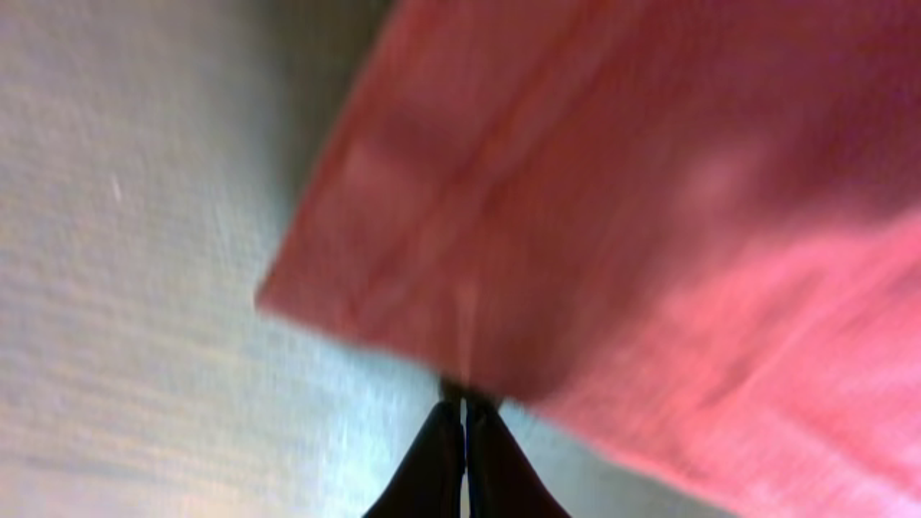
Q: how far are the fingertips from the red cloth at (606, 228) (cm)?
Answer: Distance is 5.1 cm.
